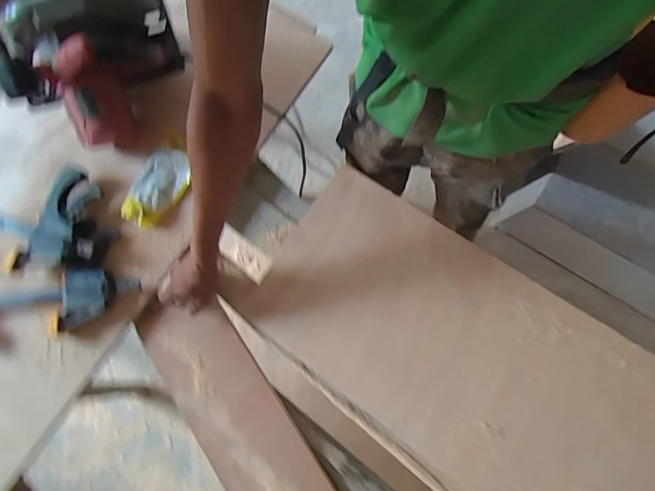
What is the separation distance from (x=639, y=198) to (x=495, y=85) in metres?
0.912

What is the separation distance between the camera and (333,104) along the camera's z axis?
1.382 meters

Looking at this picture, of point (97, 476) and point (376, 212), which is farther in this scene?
point (97, 476)

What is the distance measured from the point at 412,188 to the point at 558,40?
1.022 meters

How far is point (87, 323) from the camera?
1.950ft

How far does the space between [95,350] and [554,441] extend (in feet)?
2.420

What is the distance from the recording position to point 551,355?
2.042 ft

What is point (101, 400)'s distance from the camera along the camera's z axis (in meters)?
1.116

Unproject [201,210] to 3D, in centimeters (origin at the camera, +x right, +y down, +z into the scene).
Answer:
(-16.4, -4.5, 47.9)

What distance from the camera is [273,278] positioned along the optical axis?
649 mm

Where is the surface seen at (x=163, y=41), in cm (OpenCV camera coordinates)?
(-27.8, -34.4, 61.7)

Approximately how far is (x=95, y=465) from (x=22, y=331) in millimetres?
790

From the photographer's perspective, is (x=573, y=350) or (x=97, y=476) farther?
(x=97, y=476)

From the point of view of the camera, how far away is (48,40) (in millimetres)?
520

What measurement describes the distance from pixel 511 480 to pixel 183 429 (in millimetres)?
966

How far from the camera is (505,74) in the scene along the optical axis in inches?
13.50

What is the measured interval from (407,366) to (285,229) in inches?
12.24

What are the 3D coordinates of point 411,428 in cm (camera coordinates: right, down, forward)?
(12.9, 28.6, 59.9)

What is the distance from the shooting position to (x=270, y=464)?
0.587 meters

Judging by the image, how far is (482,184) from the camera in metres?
0.690
